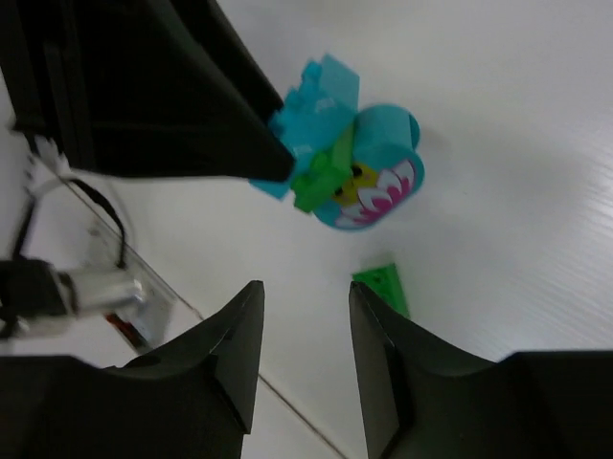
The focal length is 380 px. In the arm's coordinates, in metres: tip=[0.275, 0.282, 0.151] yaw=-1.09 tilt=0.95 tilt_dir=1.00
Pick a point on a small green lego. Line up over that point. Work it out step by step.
Small green lego: at (313, 186)
Spot straight below the gripper: (431, 249)
Gap right in the picture ≈ -0.005 m
Gap up in the picture ≈ 0.041 m
Picture right, in the arm's axes = (cos(yaw), sin(yaw)) = (cos(-1.09), sin(-1.09)) = (0.462, -0.887)
Picture up, in the arm's axes = (-sin(yaw), cos(yaw)) = (0.887, 0.462)
Move = gap right × picture right + gap up × picture up = -0.005 × (0.462, -0.887) + 0.041 × (0.887, 0.462) = (0.034, 0.023) m
Target = tip + move = (0.275, 0.282) + (0.034, 0.023) = (0.309, 0.305) m
Distance to move = √(0.034² + 0.023²) = 0.041 m
Lined up before the move (within 0.02 m)? 0.041 ≥ 0.02, so no
